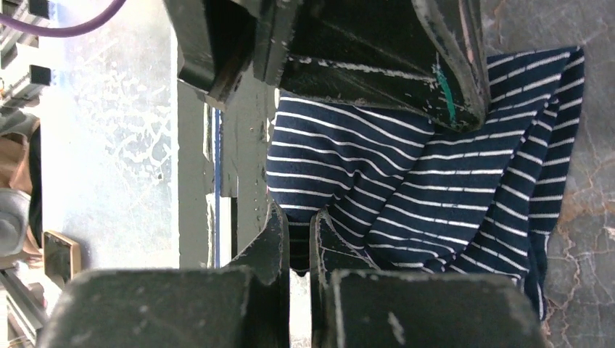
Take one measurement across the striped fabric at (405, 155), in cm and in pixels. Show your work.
True size ≈ 11.3 cm
Edges: (274, 132), (564, 184)
Size in pixels = √((564 - 274)² + (184 - 132)²) = 295 px
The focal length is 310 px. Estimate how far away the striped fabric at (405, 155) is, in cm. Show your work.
Distance = focal length · true size / size in pixels = 310 · 11.3 / 295 = 11.9 cm
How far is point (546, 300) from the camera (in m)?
0.116
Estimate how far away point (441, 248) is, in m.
0.123
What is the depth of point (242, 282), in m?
0.034
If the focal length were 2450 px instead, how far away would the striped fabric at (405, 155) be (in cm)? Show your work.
Distance = focal length · true size / size in pixels = 2450 · 11.3 / 295 = 93.8 cm
